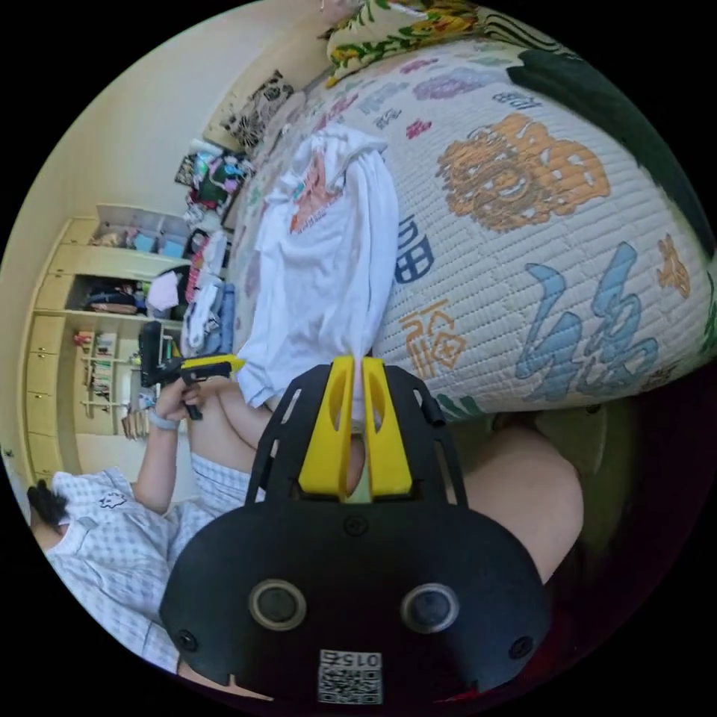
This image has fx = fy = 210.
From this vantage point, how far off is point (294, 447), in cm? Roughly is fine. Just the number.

7

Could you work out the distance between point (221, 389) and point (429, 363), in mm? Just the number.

453

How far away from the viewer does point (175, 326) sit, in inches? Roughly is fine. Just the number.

68

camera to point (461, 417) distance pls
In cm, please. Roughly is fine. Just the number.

20

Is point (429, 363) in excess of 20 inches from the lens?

No.

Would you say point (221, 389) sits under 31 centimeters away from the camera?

No.

